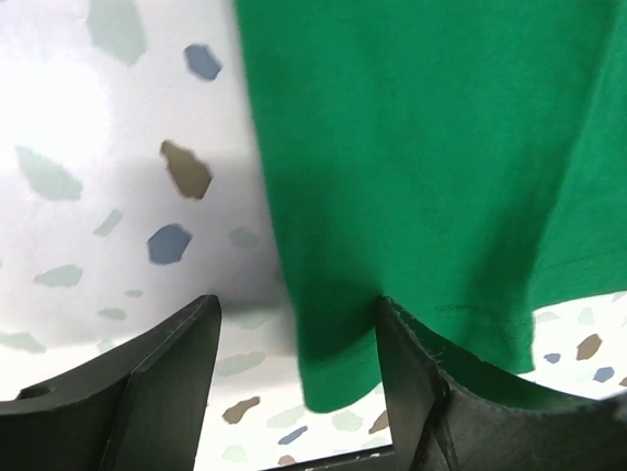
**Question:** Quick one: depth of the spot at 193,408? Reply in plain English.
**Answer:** Roughly 11.6 centimeters.

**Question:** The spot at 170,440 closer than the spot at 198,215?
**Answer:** Yes.

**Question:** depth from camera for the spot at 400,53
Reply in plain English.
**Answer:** I'd say 11.8 centimeters.

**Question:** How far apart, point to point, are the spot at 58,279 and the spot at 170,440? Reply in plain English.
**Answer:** roughly 6.8 centimeters

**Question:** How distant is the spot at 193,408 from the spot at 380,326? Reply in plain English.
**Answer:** That's roughly 6.1 centimeters.

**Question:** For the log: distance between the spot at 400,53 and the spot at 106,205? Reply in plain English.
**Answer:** My estimate is 9.5 centimeters.

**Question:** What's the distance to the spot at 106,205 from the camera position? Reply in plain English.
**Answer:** It's roughly 12.5 centimeters from the lens.

